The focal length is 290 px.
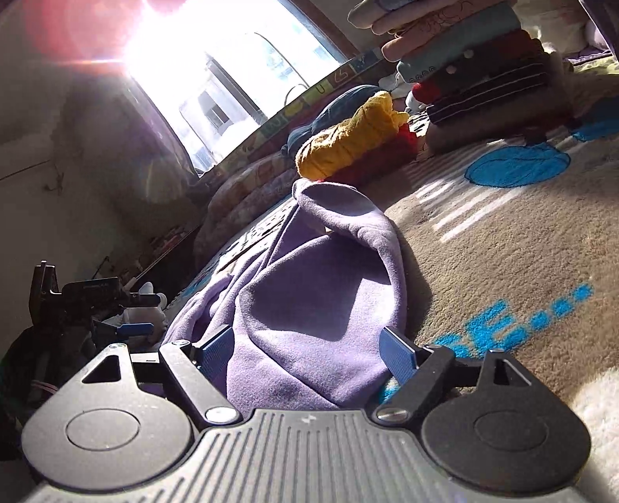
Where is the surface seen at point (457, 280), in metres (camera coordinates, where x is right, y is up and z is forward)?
(0.084, -0.016, 0.151)

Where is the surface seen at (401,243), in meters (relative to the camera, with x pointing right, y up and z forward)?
(0.077, 0.007, 0.234)

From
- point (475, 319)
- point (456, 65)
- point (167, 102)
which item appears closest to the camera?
point (475, 319)

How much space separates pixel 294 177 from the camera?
1.297m

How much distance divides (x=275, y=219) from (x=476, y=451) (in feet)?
3.046

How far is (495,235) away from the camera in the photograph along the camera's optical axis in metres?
0.154

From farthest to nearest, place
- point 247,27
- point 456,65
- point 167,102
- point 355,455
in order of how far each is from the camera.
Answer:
point 167,102, point 247,27, point 456,65, point 355,455

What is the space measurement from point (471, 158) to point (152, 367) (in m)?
0.330

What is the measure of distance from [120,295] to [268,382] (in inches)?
10.26

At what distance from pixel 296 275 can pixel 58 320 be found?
28.8 cm

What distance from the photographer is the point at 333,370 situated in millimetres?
142

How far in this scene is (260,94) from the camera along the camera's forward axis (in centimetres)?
169.8

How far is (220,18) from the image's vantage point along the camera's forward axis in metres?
1.455

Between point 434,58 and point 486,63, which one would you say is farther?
point 434,58

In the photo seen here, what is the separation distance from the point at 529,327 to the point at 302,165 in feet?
1.443

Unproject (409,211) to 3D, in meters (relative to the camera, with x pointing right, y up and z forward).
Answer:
(0.098, 0.040, 0.275)

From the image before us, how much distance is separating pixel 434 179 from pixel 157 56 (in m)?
2.276

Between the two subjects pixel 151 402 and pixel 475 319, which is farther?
pixel 475 319

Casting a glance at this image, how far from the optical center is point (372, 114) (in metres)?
0.396

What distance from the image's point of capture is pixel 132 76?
5.230 ft

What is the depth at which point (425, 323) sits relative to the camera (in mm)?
143

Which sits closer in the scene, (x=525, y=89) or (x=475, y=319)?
(x=475, y=319)

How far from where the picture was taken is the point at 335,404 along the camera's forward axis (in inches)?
4.85
